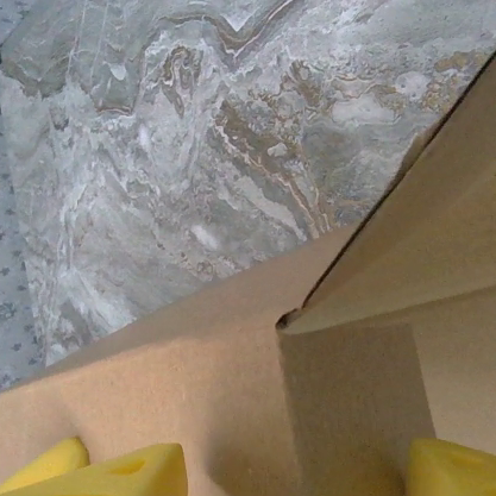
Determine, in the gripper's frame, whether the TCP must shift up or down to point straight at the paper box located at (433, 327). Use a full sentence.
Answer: In the gripper frame, the vertical direction toward the paper box located at (433, 327) is down.
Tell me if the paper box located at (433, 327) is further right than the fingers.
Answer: Yes
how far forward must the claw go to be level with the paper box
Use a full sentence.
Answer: The along-axis distance from the fingertips to the paper box works out to 12.9 centimeters.
